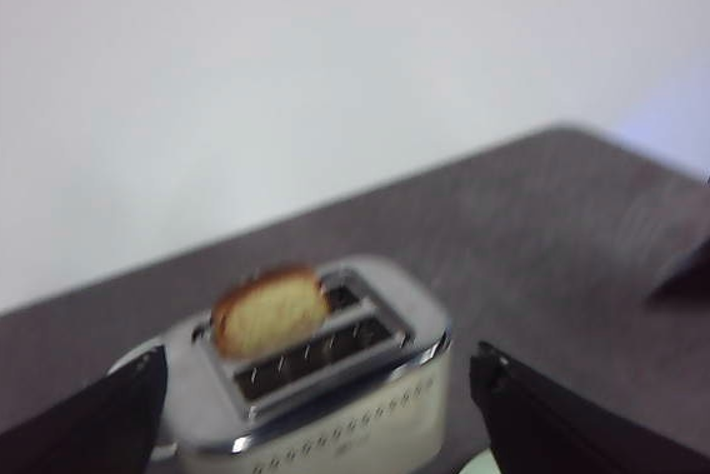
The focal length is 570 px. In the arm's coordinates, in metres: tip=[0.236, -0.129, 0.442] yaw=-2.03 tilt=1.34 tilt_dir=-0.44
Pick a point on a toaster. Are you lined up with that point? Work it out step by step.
Toaster: pixel (338, 460)
Spot straight below the gripper: below the picture
Offset right in the picture ~ -0.008 m
Offset up in the picture ~ 0.201 m
Picture right, in the arm's axes = (cos(yaw), sin(yaw)) = (cos(-2.03), sin(-2.03)) = (-0.443, -0.896)
Picture up, in the arm's axes = (-sin(yaw), cos(yaw)) = (0.896, -0.443)
Move = offset right * picture right + offset up * picture up = -0.008 * (-0.443, -0.896) + 0.201 * (0.896, -0.443) = (0.184, -0.082) m
Goal = tip + move = (0.236, -0.129) + (0.184, -0.082) = (0.420, -0.211) m
Length of the move = sqrt(0.184**2 + (-0.082)**2) = 0.201 m
Lined up (within 0.02 m)? 0.201 >= 0.02, so no
